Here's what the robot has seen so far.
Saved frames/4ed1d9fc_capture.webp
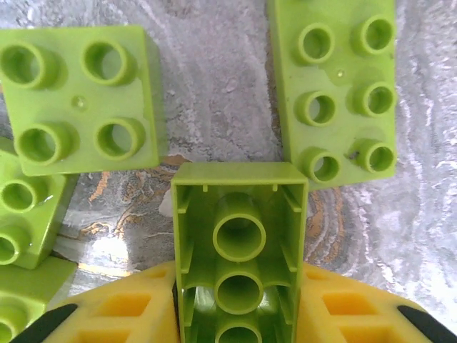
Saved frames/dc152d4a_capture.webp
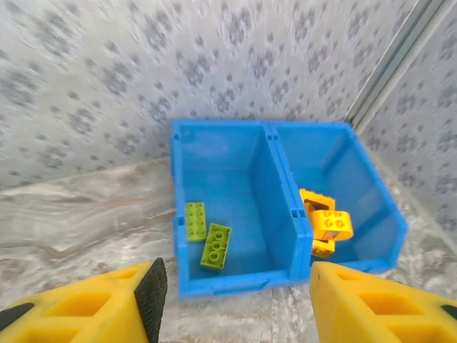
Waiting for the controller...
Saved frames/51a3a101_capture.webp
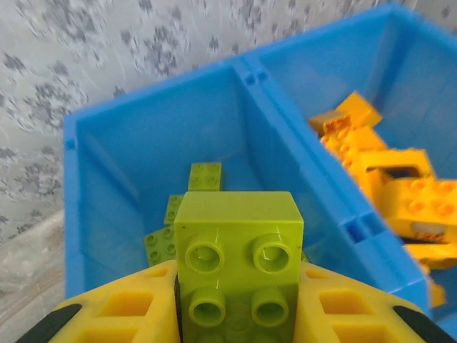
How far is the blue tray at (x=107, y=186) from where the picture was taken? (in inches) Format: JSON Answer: {"result_in": 9.0}
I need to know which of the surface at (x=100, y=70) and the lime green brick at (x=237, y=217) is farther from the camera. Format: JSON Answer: {"result": "surface at (x=100, y=70)"}
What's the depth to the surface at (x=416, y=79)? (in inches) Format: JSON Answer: {"result_in": 9.8}
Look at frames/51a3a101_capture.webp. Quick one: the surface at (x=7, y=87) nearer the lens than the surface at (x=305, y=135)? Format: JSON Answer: {"result": false}
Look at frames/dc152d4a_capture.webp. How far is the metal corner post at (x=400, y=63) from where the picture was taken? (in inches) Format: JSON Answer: {"result_in": 22.6}
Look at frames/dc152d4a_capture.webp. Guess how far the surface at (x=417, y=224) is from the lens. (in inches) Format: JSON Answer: {"result_in": 20.6}
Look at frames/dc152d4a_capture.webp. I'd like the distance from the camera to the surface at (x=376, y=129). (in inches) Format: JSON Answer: {"result_in": 26.8}
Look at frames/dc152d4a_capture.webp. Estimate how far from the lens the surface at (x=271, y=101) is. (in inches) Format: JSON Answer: {"result_in": 21.6}
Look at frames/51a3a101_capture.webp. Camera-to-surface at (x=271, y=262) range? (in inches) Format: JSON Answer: {"result_in": 2.8}
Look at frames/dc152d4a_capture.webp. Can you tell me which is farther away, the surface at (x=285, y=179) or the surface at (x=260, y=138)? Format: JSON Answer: {"result": "surface at (x=260, y=138)"}
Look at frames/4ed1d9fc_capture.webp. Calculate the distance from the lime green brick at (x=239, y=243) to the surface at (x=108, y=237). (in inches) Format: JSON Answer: {"result_in": 1.8}
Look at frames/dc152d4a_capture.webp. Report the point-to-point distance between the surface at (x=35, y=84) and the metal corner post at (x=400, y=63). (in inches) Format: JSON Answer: {"result_in": 25.5}
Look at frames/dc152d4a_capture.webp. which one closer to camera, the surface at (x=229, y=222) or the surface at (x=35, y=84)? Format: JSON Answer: {"result": "surface at (x=35, y=84)"}
